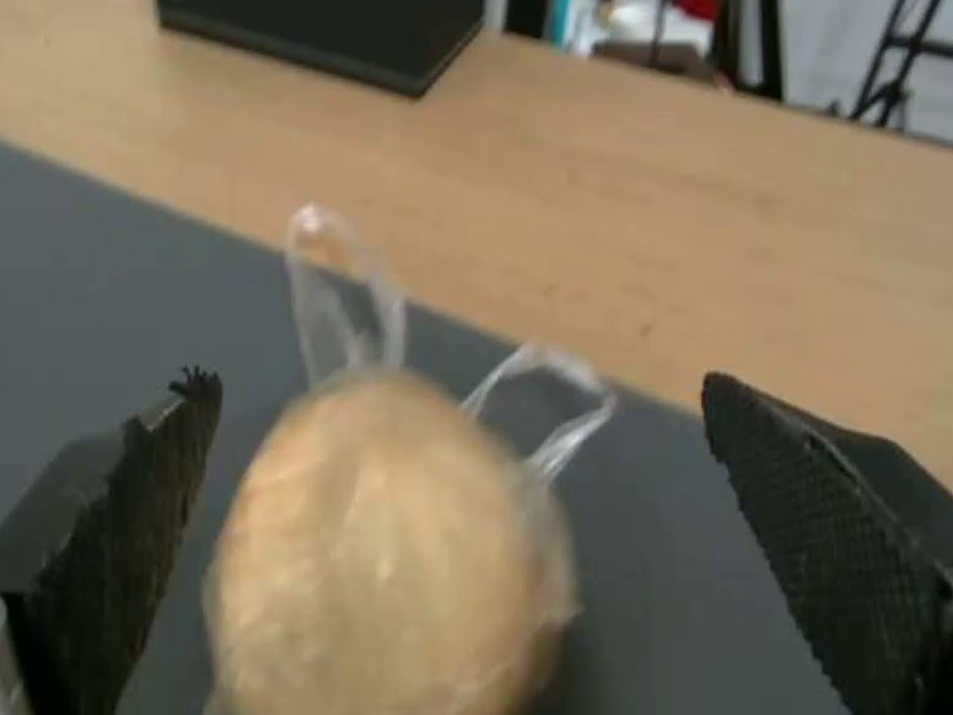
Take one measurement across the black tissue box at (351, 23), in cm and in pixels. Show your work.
Physical size: about 20.7 cm
Endpoints: (161, 23), (480, 23)
Size in pixels = 480 - 161 = 319 px
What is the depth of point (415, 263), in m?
0.244
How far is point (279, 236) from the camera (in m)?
0.252
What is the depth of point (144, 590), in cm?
9.5
